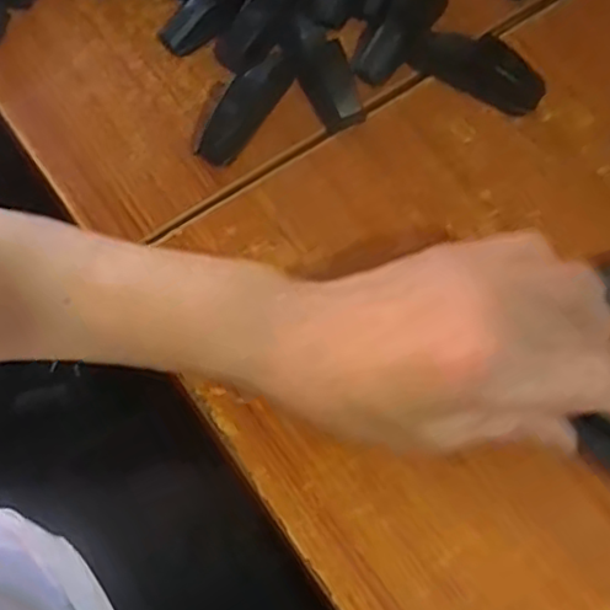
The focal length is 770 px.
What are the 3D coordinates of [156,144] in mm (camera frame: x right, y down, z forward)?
(-79, -85, 403)

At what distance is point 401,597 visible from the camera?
12.88 inches

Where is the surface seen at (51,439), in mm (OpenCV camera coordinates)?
(-222, 117, 643)

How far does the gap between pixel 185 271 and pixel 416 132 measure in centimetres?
17.2

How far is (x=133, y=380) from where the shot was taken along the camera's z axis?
0.650 meters

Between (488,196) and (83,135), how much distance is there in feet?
0.702

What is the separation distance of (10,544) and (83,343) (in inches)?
5.60

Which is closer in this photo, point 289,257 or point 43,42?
point 289,257

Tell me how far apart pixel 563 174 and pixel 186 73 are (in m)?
0.207

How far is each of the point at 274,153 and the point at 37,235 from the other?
0.143 meters

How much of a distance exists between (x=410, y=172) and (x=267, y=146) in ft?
0.247

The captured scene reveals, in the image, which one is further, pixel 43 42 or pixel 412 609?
pixel 43 42

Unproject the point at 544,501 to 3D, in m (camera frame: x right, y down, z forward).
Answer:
(0.103, 0.086, 0.348)

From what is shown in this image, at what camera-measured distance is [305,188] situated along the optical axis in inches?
15.78

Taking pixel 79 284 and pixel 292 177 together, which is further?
pixel 292 177

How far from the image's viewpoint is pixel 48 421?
65.1 centimetres

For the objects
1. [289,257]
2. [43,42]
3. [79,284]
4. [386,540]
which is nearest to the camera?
[79,284]

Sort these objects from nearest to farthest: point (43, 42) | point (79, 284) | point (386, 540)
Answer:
point (79, 284) < point (386, 540) < point (43, 42)

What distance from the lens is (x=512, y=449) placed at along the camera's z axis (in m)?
0.351

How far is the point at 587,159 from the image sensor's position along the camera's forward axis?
0.421 m

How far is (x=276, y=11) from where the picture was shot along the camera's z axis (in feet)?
1.389

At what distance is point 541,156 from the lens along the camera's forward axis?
420 millimetres

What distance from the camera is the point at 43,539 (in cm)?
40.0
